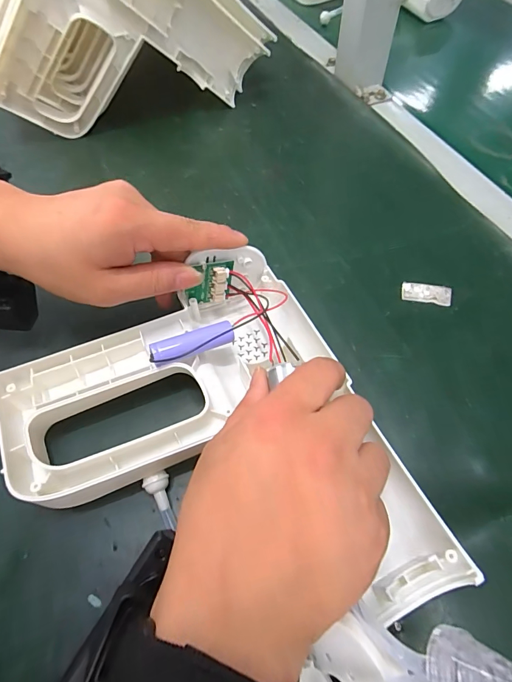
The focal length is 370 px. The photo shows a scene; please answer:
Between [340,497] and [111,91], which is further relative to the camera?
[111,91]

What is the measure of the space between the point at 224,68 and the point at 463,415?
0.40 meters

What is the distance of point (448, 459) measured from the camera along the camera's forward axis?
0.21m

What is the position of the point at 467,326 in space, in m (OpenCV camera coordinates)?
(0.147, -0.010, 0.258)

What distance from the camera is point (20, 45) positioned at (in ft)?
1.05

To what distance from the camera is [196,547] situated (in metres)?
0.13

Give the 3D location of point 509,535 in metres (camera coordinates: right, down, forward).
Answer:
(0.129, 0.099, 0.188)

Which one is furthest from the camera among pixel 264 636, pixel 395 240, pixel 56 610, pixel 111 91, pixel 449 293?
pixel 111 91

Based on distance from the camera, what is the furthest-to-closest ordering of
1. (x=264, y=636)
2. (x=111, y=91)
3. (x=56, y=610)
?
(x=111, y=91)
(x=56, y=610)
(x=264, y=636)

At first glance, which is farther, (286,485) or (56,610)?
(56,610)

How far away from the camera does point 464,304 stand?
26.7cm

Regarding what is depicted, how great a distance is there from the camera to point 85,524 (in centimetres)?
20.5

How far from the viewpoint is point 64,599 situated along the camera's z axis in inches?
7.40

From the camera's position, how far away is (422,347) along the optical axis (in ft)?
0.82

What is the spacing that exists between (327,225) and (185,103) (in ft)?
0.74

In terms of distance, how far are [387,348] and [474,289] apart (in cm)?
8.5

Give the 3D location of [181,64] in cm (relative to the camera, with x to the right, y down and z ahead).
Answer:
(-7.2, -26.9, 36.0)

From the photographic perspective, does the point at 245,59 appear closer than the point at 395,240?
No

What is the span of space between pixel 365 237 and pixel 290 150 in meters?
0.13

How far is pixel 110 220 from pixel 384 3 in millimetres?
360

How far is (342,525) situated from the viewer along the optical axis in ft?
0.44

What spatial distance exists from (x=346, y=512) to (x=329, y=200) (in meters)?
0.27

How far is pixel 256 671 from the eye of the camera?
111 mm
